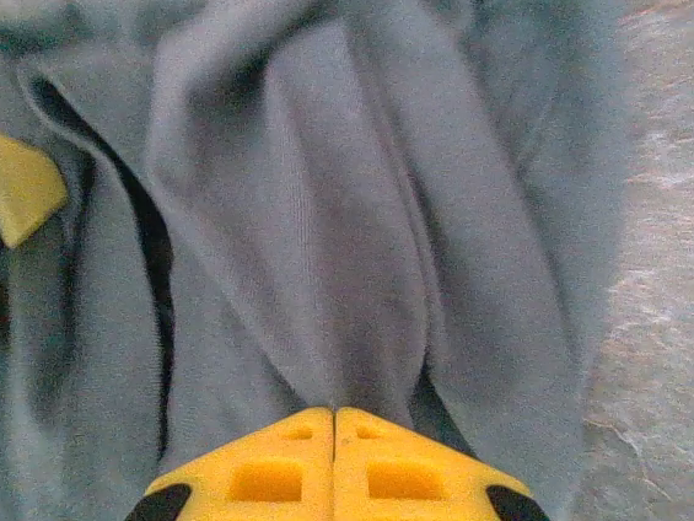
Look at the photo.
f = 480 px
1. How much more remote from the camera is point (386, 19) than point (280, 470), in cm? Roughly is fine.
8 cm
2. How much more remote from the camera is point (33, 132) than point (380, 144), in cm? Roughly is fine.
3 cm
3. What distance is point (447, 108) from the camera at, in cm? Roughly is fine.
15 cm
4. What distance is point (81, 485) from the camera at, in cm? Roughly is fine.
15 cm
5. In the actual world, point (447, 108) is how far from point (280, 470), in cm? Roughly is fine.
11 cm
6. Let me know the depth of point (557, 516). Give it in cm. Roughly is fine.
14 cm
7. Checking: how far is point (380, 144) from point (81, 485), in cm? Roughly is fine.
14 cm
8. How much is the distance from point (557, 516) to point (386, 19), in cm? Roughly is fine.
16 cm
